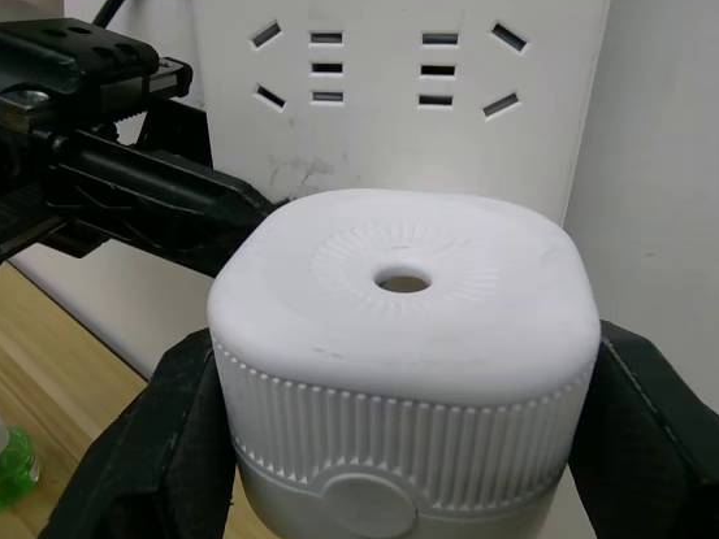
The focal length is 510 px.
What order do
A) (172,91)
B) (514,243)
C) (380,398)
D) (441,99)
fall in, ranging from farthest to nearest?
(172,91)
(441,99)
(514,243)
(380,398)

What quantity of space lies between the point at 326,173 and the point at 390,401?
76mm

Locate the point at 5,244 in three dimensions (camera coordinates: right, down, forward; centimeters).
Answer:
(-8.0, -0.6, 11.2)

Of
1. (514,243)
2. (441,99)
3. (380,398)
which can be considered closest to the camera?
(380,398)

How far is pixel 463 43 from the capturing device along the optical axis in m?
0.104

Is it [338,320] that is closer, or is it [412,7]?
[338,320]

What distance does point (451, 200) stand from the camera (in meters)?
0.098

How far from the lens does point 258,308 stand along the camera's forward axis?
69 millimetres

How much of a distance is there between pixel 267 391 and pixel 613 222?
119mm

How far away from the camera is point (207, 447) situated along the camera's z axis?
0.229 feet

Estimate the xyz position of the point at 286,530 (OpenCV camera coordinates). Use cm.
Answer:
(-1.1, 4.0, 7.7)

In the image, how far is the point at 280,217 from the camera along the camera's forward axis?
0.305 feet

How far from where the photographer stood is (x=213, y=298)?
0.073 m

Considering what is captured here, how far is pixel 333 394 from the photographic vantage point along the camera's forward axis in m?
0.062

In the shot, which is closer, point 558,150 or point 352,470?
point 352,470

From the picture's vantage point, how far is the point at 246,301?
0.070m

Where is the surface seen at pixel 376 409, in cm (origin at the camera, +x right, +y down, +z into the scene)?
(0.2, 1.7, 6.2)

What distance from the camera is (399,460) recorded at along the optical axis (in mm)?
65

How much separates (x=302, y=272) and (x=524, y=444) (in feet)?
0.130

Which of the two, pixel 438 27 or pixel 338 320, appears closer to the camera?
pixel 338 320

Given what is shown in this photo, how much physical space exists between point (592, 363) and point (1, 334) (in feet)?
1.501

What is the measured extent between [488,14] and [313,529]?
0.321 feet

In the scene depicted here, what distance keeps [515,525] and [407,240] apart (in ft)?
0.154
